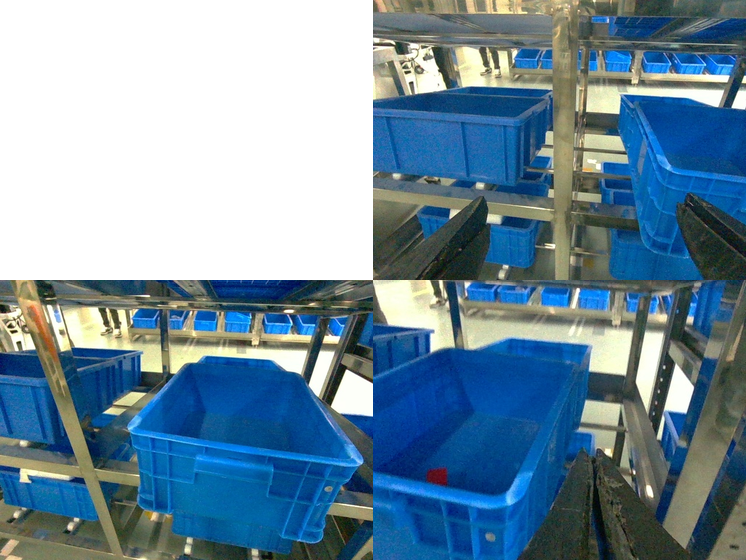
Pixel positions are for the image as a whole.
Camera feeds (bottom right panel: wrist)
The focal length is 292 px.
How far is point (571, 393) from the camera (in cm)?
53.3
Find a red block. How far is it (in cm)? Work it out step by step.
Location: (437, 476)
Edge pixels: (426, 476), (447, 476)
Size in pixels = 447 - 426 = 21 px
Physical size: about 3.2 cm
Depth = focal length * physical size / size in pixels = 292 * 3.2 / 21 = 44.5 cm
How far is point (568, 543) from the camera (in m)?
0.062
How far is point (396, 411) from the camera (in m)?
0.540
